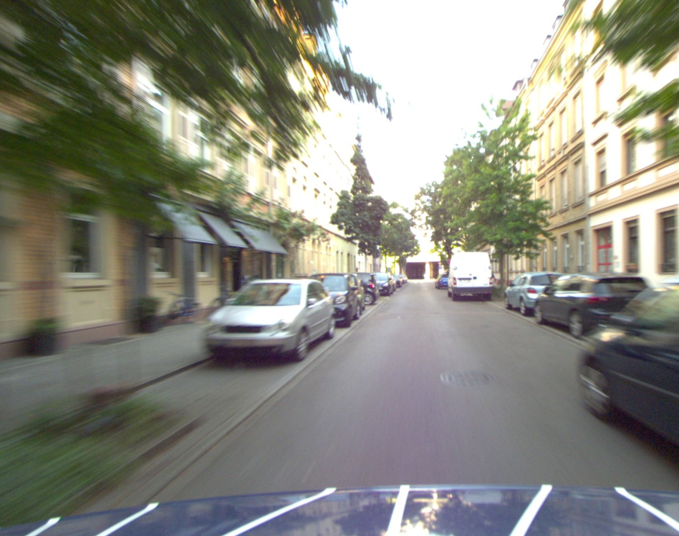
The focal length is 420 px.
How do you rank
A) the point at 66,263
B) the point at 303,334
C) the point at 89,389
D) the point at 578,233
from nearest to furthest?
the point at 89,389
the point at 303,334
the point at 66,263
the point at 578,233

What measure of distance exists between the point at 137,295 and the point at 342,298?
16.3 feet

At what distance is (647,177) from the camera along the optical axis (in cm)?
1346

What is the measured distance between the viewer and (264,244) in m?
17.2

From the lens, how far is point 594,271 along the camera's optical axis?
1808 cm

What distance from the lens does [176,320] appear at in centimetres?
1179

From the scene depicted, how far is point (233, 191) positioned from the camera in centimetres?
1495

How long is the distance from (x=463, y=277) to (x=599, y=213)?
6.86 metres

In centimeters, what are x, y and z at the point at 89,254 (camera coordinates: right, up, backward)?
(-516, 26, -987)

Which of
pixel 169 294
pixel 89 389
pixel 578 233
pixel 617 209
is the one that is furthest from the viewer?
pixel 578 233

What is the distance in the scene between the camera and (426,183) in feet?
176

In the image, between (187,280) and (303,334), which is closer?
(303,334)

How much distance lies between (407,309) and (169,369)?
12175mm

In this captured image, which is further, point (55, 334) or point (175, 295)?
point (175, 295)

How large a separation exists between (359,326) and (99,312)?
6.61 m

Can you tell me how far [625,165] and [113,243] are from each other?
17.4 metres

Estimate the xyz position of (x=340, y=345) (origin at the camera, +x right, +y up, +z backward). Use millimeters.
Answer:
(89, -1832, -10021)

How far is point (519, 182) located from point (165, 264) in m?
17.0

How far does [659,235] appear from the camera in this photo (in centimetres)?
1282

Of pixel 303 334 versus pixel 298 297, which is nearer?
pixel 303 334

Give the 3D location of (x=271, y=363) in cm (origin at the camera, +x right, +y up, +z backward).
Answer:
(-101, -151, -686)

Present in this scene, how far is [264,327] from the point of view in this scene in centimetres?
722

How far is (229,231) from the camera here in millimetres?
15665
